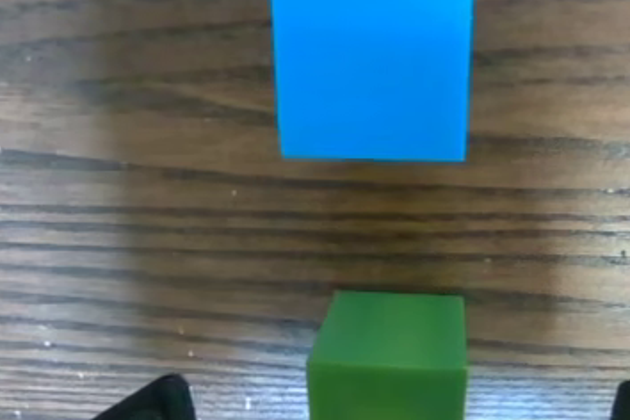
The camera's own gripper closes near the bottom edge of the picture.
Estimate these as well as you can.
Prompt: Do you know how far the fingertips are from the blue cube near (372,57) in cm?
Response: 5.8cm

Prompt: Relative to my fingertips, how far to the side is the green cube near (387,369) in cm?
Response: left by 0.2cm

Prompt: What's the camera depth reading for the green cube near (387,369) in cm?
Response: 9.2cm

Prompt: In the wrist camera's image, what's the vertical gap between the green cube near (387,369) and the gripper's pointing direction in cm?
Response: up by 1.1cm

